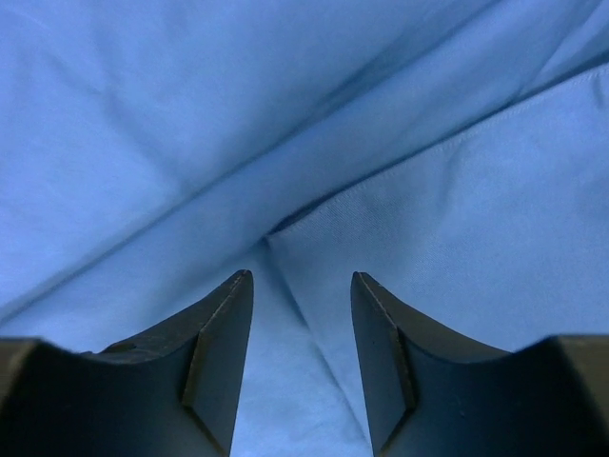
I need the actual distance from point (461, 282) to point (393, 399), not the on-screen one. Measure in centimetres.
12.4 centimetres
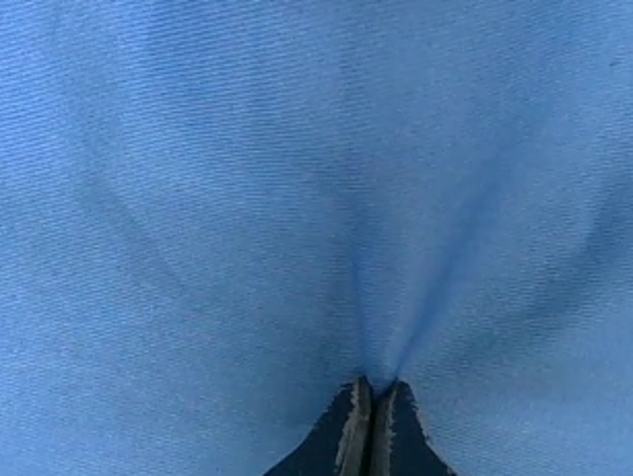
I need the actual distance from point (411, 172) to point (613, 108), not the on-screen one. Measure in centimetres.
3.4 centimetres
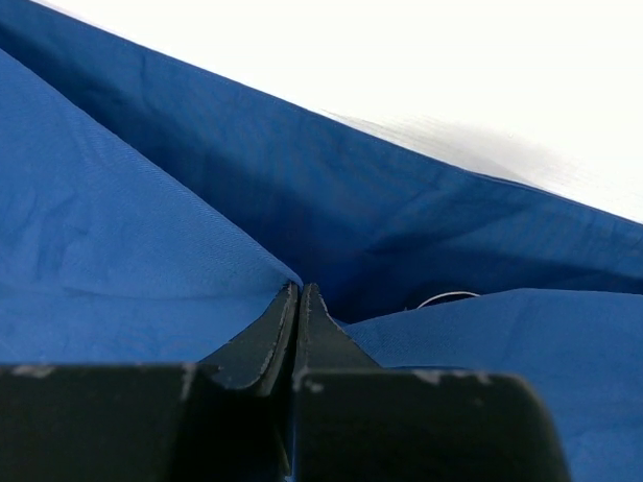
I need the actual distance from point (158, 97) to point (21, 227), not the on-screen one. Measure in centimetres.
12.4 centimetres
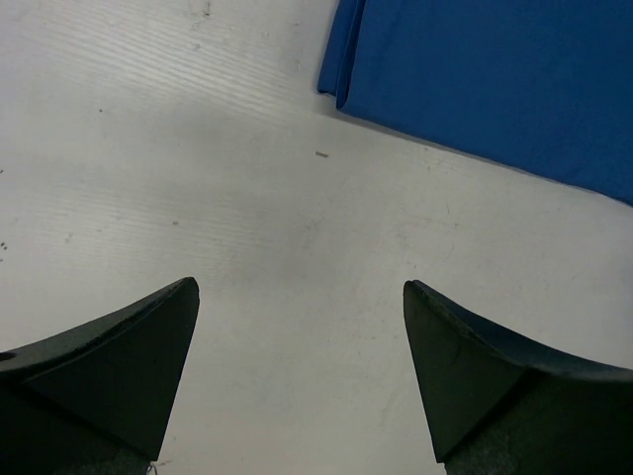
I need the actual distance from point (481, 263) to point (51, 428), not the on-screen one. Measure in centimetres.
37.3 centimetres
